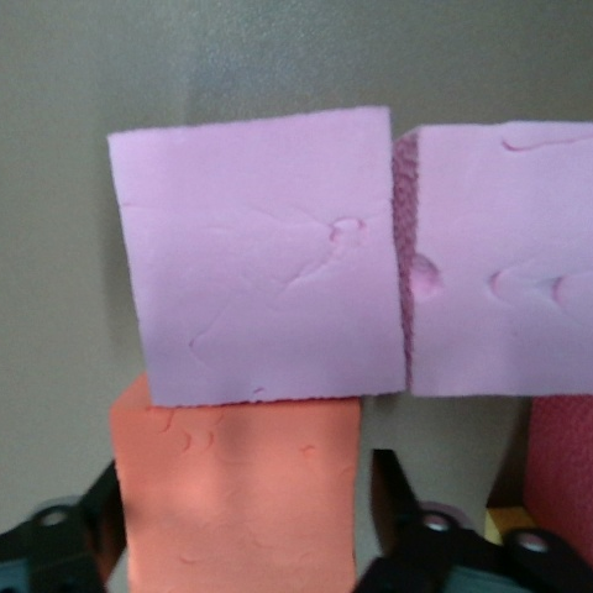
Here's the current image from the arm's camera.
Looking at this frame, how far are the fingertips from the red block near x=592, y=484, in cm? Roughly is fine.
10
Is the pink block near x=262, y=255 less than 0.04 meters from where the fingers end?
No.
